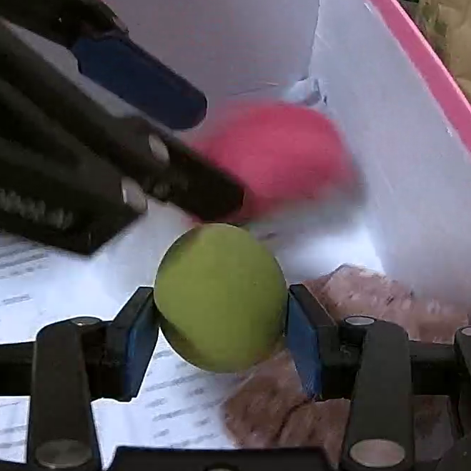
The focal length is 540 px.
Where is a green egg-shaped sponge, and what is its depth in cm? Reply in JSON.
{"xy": [220, 286], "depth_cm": 12.8}
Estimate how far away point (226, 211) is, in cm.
16.0
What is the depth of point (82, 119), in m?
0.113
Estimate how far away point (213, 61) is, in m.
0.245
